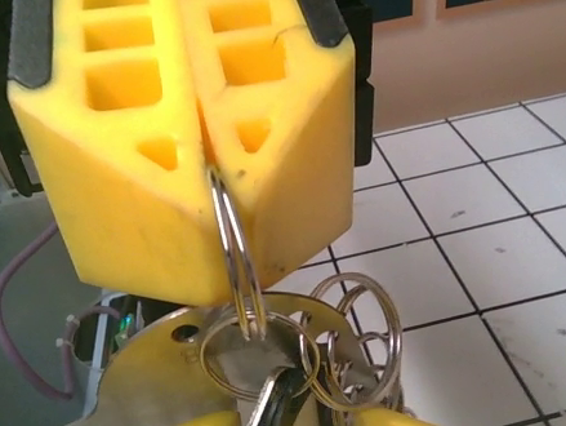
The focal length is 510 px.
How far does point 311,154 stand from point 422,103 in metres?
0.690

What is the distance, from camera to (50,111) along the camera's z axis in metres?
0.068

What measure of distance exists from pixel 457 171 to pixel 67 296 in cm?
43.7

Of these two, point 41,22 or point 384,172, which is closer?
point 41,22

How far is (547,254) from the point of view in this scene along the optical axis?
0.456 metres

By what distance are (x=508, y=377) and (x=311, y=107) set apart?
14.36 inches

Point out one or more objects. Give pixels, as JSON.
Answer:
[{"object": "keyring", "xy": [231, 243]}]

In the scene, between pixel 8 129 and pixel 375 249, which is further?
pixel 375 249

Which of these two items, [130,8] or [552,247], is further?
[552,247]

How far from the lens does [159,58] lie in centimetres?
7.5

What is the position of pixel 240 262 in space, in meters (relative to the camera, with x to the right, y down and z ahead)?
(-0.005, 0.006, 0.061)

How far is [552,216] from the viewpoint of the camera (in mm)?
494

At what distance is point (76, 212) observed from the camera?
73mm

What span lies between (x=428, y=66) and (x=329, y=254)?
342 mm

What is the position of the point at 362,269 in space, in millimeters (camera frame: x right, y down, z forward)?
(75, 53, 476)

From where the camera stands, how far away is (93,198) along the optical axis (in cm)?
6.9

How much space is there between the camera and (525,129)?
617 millimetres

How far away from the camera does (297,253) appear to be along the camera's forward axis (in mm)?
72
